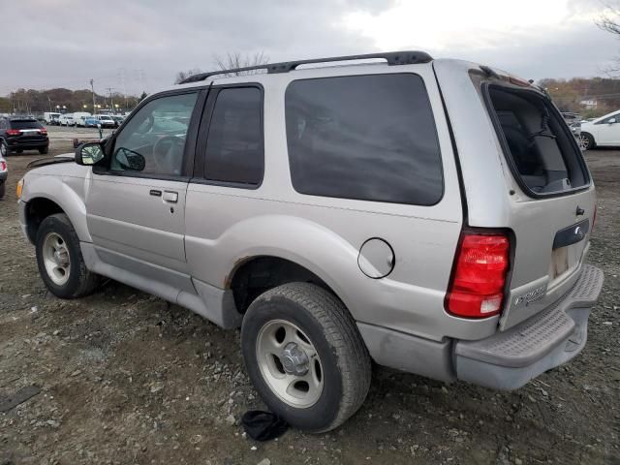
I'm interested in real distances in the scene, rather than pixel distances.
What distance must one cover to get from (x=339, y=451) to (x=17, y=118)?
2130 cm

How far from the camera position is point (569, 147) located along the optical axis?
290 cm

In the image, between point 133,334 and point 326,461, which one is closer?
point 326,461

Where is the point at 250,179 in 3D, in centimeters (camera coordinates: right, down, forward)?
(-34, -30, 262)

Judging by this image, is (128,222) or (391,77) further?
(128,222)

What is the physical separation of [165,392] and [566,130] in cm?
304

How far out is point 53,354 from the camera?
337 centimetres

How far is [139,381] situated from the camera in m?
3.05

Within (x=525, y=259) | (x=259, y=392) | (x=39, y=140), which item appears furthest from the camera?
(x=39, y=140)

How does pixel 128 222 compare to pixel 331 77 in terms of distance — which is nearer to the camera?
pixel 331 77

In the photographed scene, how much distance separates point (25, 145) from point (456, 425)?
68.4 feet

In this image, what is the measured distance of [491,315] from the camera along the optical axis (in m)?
1.98

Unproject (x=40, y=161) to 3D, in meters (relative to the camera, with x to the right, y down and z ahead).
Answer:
(-2.61, -0.69, 4.49)

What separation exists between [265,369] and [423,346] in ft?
3.27

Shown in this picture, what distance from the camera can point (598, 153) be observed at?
17297mm

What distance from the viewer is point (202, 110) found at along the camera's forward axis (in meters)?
2.97

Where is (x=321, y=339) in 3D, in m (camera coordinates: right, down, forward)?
(0.05, 0.52, 2.27)

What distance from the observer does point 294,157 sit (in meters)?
2.45

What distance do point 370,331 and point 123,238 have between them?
2.10 meters

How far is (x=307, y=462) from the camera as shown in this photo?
2.36 meters

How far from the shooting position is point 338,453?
242 cm

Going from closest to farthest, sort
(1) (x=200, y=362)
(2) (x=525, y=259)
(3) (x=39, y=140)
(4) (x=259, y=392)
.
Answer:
1. (2) (x=525, y=259)
2. (4) (x=259, y=392)
3. (1) (x=200, y=362)
4. (3) (x=39, y=140)

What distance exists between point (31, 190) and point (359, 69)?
3356 mm
